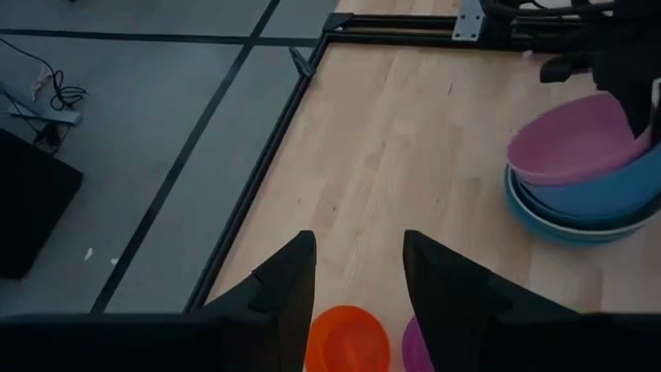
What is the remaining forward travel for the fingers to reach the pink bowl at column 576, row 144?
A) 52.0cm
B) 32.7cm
B

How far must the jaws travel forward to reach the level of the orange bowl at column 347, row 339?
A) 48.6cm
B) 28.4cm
B

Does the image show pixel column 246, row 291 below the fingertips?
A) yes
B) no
A

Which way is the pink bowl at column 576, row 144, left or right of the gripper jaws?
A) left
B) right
B

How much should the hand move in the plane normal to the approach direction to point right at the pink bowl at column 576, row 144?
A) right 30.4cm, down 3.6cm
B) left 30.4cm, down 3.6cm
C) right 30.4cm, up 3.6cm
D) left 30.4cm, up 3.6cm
A

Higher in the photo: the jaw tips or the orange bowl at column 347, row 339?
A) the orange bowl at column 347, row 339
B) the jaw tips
B

